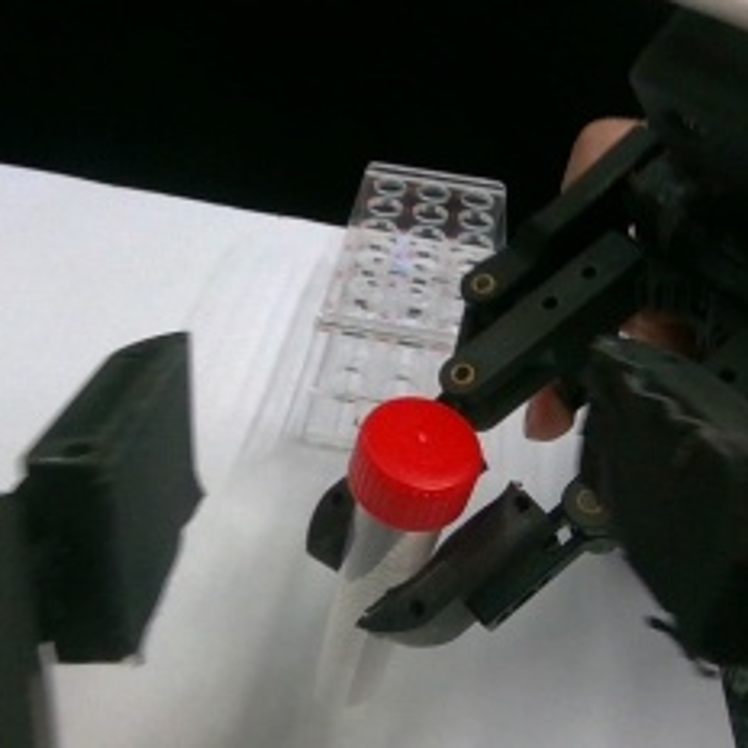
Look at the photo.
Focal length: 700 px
<question>open gripper how much for the red cap at (417, 449)?</question>
<answer>20 mm</answer>
<question>what depth is the red cap at (417, 449) at
[A] 117 mm [B] 31 mm [C] 61 mm [D] 16 mm</question>
<answer>A</answer>
